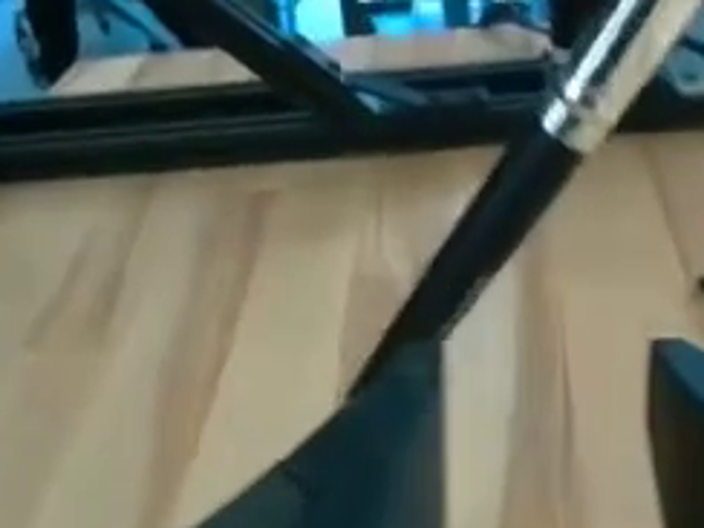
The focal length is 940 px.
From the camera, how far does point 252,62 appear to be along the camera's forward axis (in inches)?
18.79

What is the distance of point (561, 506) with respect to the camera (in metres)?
0.28

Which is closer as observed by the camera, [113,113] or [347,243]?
[347,243]

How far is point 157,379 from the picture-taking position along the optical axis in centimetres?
36.9

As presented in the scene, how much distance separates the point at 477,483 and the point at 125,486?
4.58 inches

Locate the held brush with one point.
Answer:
[552,183]

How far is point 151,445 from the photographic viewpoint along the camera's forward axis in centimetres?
33.8

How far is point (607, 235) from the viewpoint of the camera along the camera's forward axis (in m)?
0.40

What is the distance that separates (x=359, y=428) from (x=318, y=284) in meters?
0.32

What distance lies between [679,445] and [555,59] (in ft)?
1.38

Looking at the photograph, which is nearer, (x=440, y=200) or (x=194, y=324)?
(x=194, y=324)

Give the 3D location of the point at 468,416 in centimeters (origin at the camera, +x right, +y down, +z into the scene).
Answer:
(4.1, 5.2, 32.4)

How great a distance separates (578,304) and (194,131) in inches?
9.71

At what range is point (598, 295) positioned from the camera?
1.209 ft

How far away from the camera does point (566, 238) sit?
40.6 centimetres

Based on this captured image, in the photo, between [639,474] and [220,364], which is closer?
[639,474]

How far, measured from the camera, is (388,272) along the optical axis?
406 millimetres

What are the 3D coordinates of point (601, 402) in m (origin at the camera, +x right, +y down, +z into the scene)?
(0.086, 0.048, 0.318)
